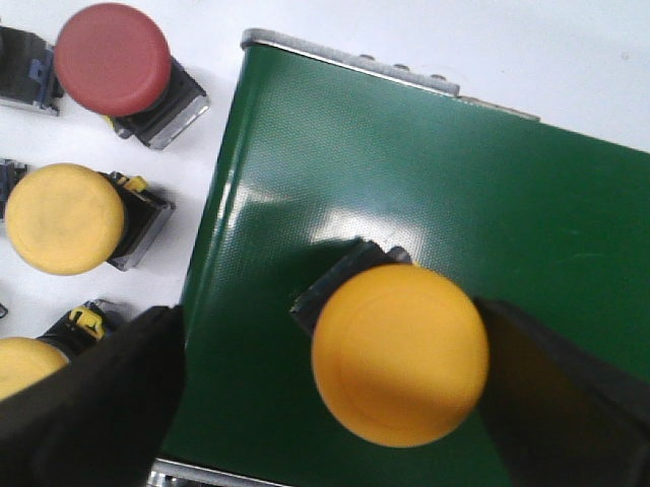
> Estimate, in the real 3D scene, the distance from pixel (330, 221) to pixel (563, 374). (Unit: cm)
about 10.7 cm
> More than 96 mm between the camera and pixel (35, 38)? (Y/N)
Y
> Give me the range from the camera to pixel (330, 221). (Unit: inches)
about 7.1 in
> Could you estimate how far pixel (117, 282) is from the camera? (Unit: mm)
about 239 mm
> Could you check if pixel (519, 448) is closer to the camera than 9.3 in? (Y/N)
Y
